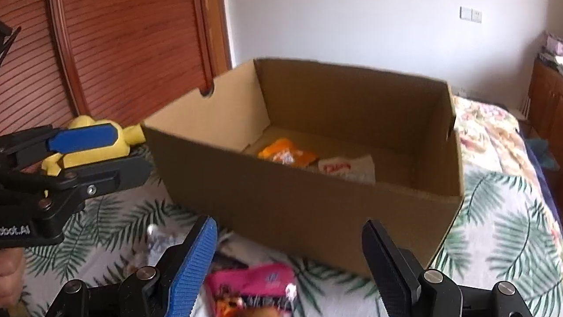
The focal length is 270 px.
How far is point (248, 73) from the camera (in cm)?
41.4
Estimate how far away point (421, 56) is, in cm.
169.5
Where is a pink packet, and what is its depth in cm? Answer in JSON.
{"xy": [265, 285], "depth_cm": 20.0}
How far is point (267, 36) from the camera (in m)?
2.073
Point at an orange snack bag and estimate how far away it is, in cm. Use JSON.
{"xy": [282, 151], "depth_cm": 38.3}
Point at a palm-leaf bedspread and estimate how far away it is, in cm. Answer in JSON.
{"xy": [504, 234], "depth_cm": 23.5}
